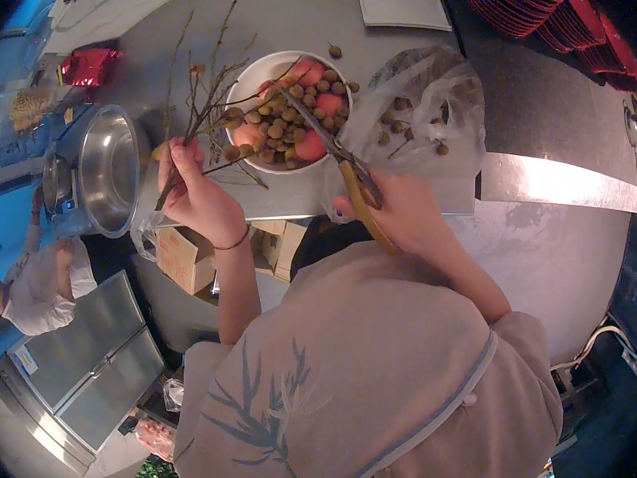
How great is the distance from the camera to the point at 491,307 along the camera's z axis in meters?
0.242

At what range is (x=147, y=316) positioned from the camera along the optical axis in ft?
6.061

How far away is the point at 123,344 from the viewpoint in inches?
56.52

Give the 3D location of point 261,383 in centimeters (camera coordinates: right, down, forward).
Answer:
(-4.8, 12.6, 18.3)

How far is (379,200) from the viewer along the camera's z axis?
244 mm

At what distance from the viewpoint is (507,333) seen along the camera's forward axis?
8.33 inches

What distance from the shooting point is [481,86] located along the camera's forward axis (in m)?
0.353

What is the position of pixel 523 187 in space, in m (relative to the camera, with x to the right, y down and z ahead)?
(0.492, -0.124, 0.425)

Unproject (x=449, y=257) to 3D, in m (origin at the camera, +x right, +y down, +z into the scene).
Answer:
(0.144, 0.020, 0.243)

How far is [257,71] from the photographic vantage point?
14.82 inches

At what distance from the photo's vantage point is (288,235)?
45.92 inches

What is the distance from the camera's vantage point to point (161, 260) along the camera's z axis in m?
1.140
